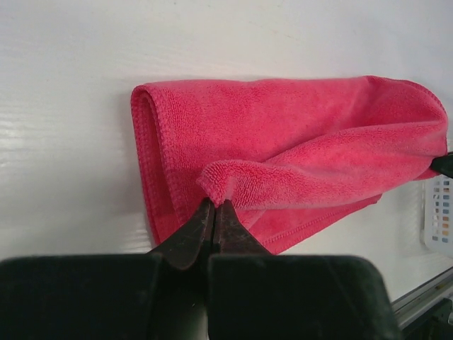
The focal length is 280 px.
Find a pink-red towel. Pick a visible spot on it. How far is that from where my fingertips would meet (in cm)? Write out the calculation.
Where the fingertips would meet: at (217, 204), depth ≈ 14.9 cm
Pink-red towel: at (302, 152), depth ≈ 20.8 cm
Ahead = object depth - fingertip depth = 20.8 - 14.9 = 5.9 cm
Right of the fingertips ≈ 6.1 cm
Down from the fingertips ≈ -3.2 cm
Distance = √(ahead² + right² + down²) = √(5.9² + 6.1² + (-3.2)²) = 9.1 cm
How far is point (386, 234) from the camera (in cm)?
36.9
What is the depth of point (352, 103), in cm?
28.0
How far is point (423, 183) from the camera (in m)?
0.435
